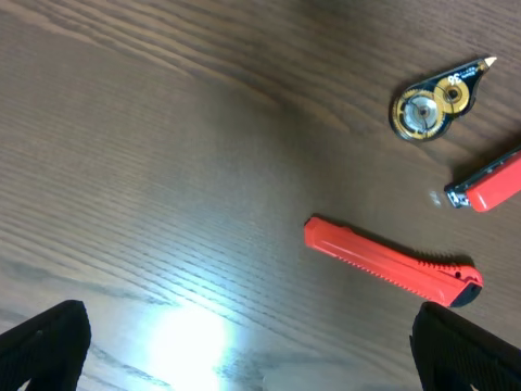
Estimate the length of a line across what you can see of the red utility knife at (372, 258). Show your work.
Real size ≈ 14.5 cm
Endpoints: (305, 237), (478, 292)
Size in the image = √((478 − 305)² + (292 − 237)²) = 182 px
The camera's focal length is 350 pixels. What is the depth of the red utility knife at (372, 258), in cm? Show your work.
Distance = focal length × real size / size in the image = 350 × 14.5 / 182 = 27.9 cm
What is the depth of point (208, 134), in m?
0.291
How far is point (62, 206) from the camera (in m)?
0.291
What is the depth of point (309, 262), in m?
0.293
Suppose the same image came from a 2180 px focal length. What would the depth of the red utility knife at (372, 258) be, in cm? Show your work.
Distance = focal length × real size / size in the image = 2180 × 14.5 / 182 = 173.7 cm
